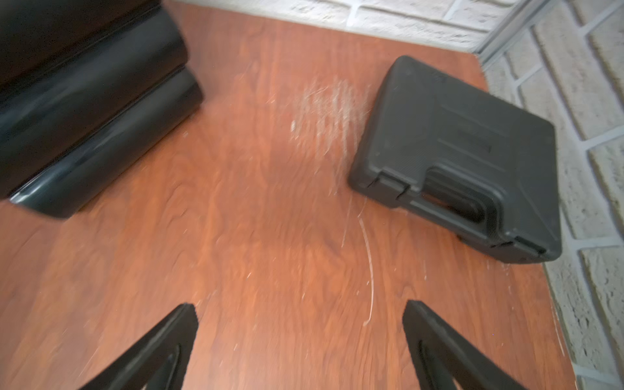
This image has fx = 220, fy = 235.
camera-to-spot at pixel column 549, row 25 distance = 34.1 cm.
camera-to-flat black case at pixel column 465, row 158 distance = 26.1 cm.
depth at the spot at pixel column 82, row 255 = 22.2 cm.
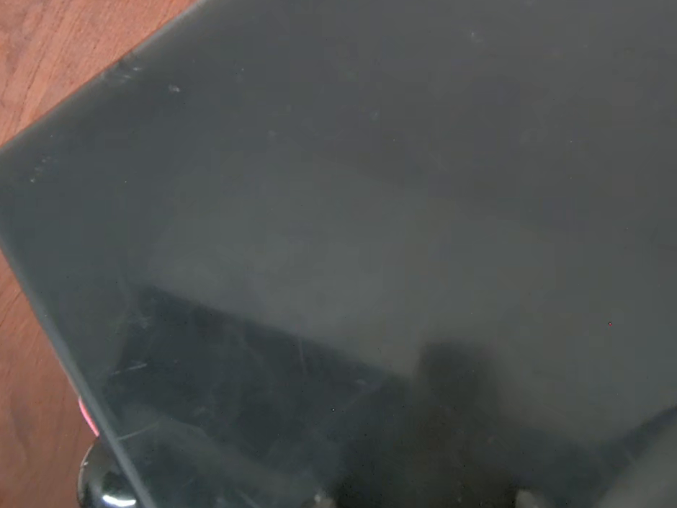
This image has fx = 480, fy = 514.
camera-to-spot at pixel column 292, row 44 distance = 14.5 cm.
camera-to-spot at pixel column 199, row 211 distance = 13.5 cm.
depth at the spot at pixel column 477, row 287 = 10.9 cm.
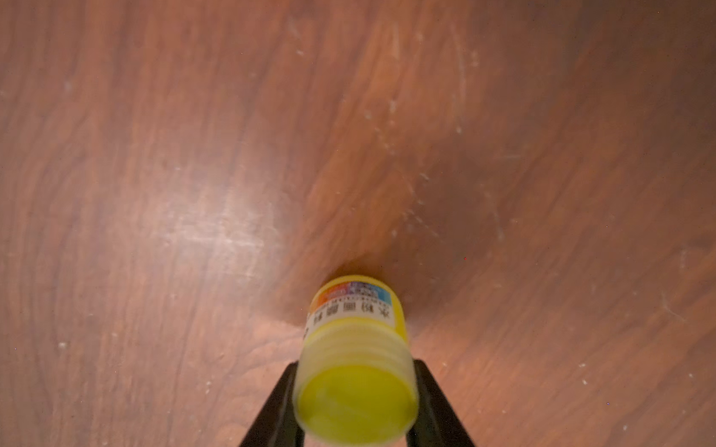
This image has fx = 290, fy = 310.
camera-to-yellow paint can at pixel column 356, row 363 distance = 7.1 cm.
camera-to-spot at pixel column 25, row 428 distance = 12.3 cm.
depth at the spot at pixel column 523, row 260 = 10.8 cm.
